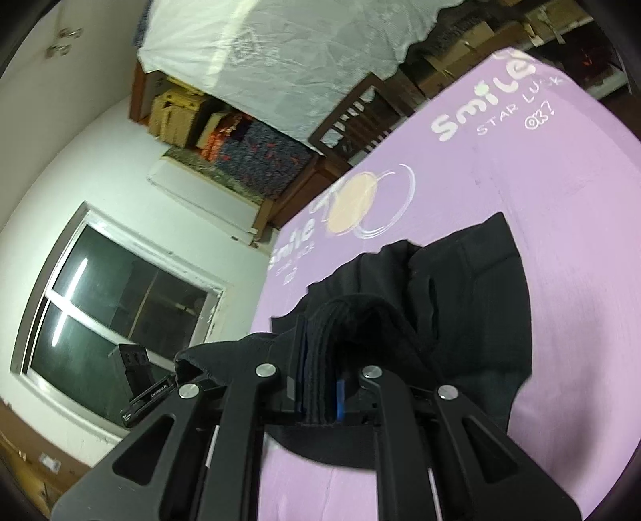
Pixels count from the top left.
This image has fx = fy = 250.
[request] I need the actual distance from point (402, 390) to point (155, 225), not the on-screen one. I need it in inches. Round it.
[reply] 61 inches
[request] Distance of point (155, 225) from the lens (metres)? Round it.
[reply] 1.24 metres
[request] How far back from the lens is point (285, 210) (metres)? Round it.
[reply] 1.52 metres
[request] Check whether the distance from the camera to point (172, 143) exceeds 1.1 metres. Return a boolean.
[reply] true
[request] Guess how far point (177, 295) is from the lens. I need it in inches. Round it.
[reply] 52 inches
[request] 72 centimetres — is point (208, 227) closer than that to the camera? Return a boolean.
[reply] false
